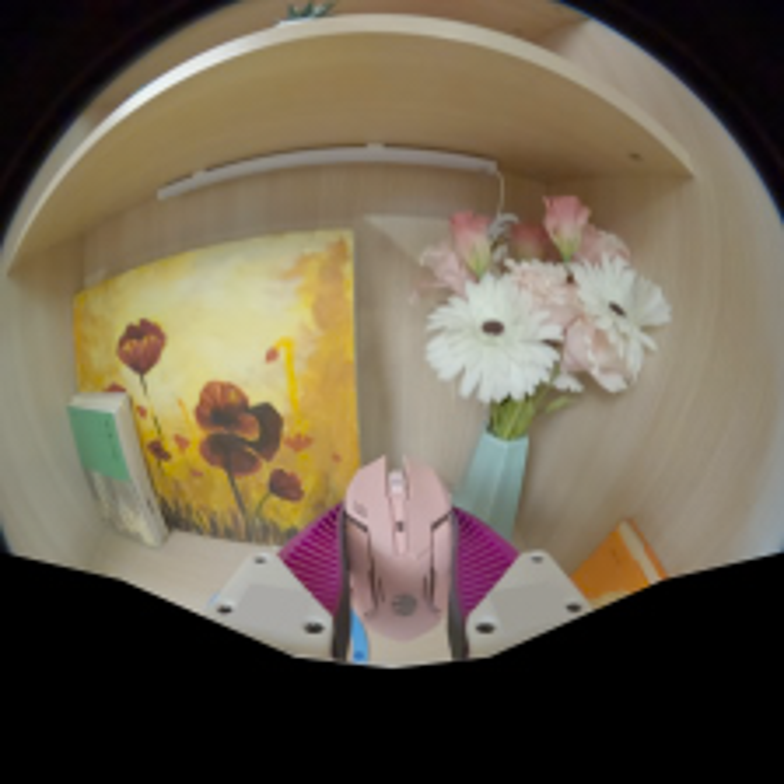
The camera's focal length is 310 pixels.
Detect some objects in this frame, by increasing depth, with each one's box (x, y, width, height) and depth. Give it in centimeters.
- pink rose: [542, 196, 50, 66], 18.6 cm
- pink rose: [508, 262, 76, 67], 19.0 cm
- pink rose: [574, 224, 56, 42], 19.4 cm
- white daisy flower: [570, 256, 102, 122], 19.8 cm
- pink rose: [560, 318, 70, 74], 19.8 cm
- white daisy flower: [427, 276, 137, 126], 22.6 cm
- pink rose: [452, 210, 38, 70], 22.6 cm
- white light bar: [158, 144, 339, 56], 23.6 cm
- pink rose: [508, 224, 52, 38], 24.9 cm
- blue plastic object: [350, 612, 18, 53], 27.6 cm
- yellow poppy painting: [74, 231, 286, 315], 30.3 cm
- light blue vase: [452, 430, 76, 109], 31.4 cm

